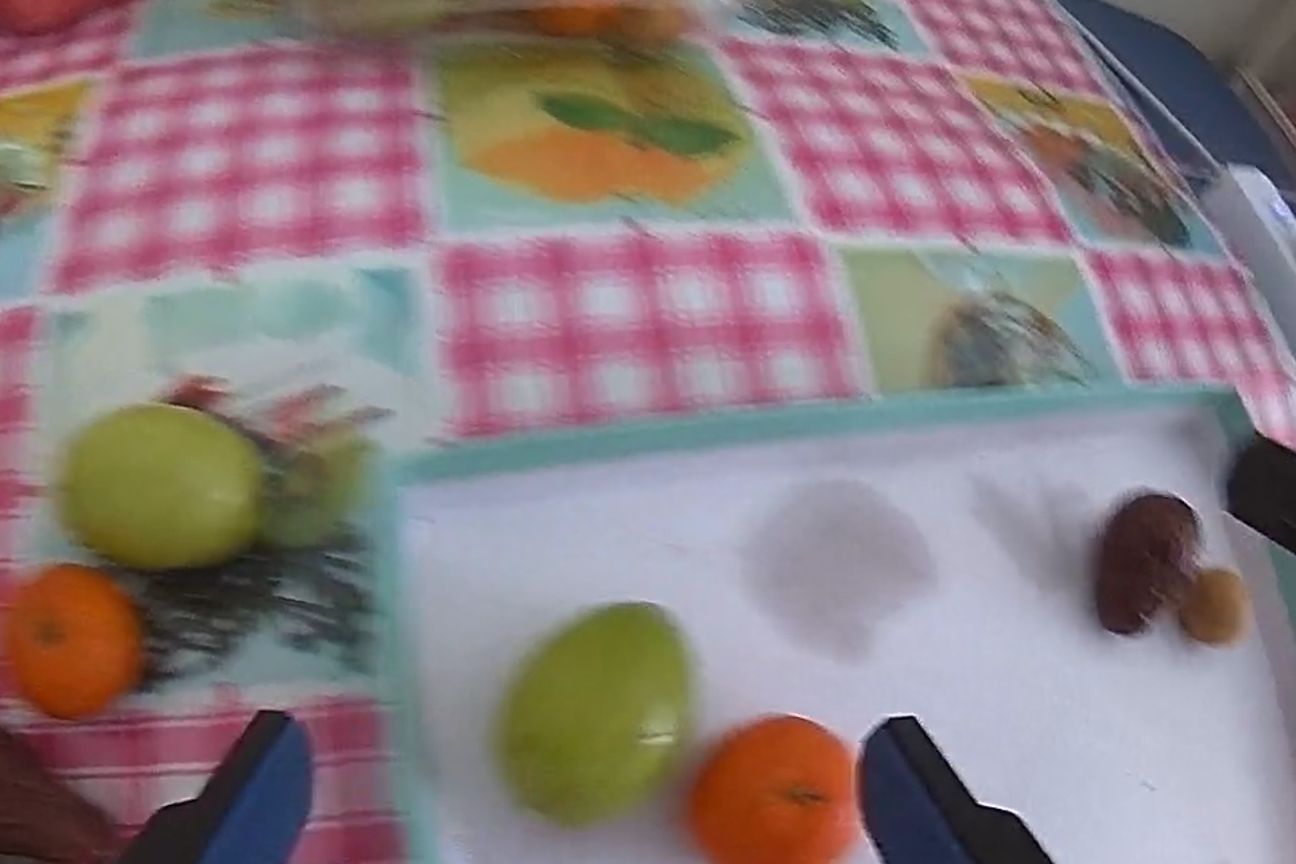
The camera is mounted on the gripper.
### Which side of the green fruit near (598, 711) needs a block so the small brown fruit near (1211, 613) can't slide sideways into it, right or left, from the camera's view?
right

### Looking at a see-through print of this image from the printed side, is the small brown fruit near (1211, 613) to the left or right of the green fruit near (598, 711)?
right

